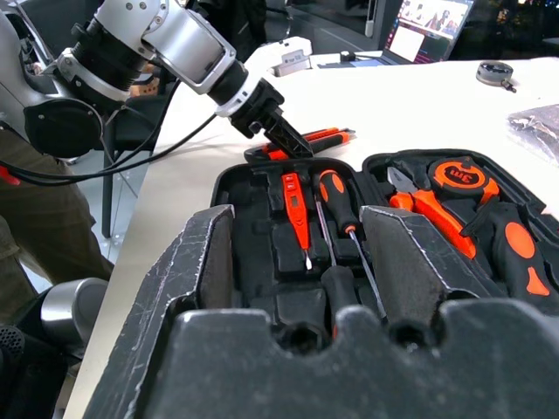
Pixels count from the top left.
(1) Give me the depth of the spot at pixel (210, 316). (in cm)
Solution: about 6.0 centimeters
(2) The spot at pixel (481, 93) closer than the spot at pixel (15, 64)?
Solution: no
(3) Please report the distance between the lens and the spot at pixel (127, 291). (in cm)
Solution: about 27.4 centimeters
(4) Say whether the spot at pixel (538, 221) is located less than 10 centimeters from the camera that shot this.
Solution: no
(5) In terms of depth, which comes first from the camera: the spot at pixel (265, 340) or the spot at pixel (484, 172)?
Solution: the spot at pixel (265, 340)
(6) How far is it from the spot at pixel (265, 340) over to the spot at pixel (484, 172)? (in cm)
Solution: about 35.1 centimeters
